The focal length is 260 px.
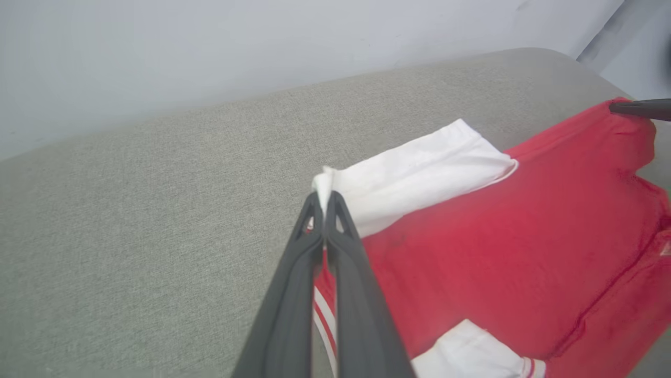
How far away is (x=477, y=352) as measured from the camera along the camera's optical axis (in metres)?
0.190

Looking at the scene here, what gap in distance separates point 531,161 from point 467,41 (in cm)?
47.5

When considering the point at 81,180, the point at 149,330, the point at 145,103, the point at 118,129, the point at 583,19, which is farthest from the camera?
the point at 583,19

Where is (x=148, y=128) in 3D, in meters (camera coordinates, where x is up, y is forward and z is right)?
(0.068, 0.340, -0.251)

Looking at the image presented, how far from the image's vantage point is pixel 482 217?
26.6 centimetres

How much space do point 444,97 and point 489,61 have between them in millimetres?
181

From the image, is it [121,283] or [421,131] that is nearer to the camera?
[121,283]

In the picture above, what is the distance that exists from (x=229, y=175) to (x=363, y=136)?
6.54 inches

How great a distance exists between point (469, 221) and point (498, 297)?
73 mm

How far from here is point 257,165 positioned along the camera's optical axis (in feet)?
0.959

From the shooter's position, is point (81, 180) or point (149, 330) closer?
point (149, 330)

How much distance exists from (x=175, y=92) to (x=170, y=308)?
40.8 cm

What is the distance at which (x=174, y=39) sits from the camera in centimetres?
40.4

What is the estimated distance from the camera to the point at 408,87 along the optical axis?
404 millimetres

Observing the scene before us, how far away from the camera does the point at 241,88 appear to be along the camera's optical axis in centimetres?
51.2

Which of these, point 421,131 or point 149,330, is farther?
point 421,131

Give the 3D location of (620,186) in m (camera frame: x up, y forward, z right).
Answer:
(-0.008, 0.303, 0.357)

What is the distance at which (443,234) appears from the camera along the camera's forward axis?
0.251 m

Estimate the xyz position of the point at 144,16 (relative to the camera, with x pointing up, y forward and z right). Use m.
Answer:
(0.242, 0.366, -0.281)

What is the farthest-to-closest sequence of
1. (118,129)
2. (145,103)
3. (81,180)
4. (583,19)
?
(583,19) → (145,103) → (118,129) → (81,180)

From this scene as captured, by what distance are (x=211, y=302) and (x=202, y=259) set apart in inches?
1.55

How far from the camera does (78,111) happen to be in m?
0.428

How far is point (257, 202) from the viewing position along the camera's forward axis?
0.264 m
